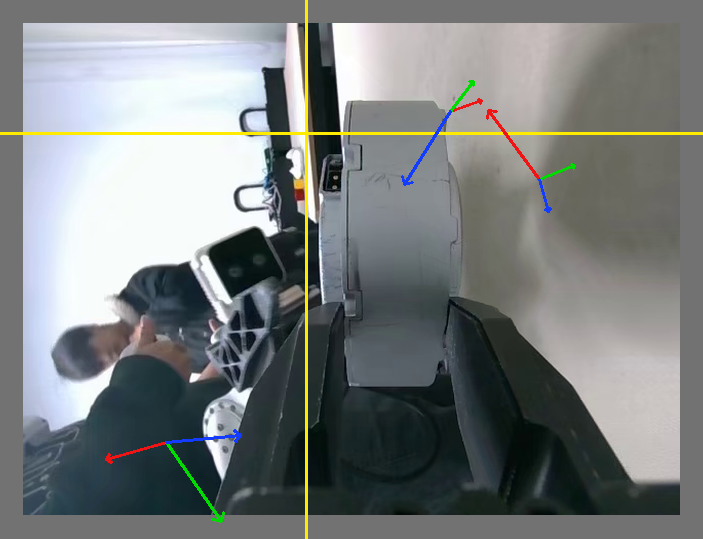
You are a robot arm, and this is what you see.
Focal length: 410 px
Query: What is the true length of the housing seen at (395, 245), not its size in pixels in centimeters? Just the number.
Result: 8.0
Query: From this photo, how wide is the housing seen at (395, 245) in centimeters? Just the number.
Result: 3.4
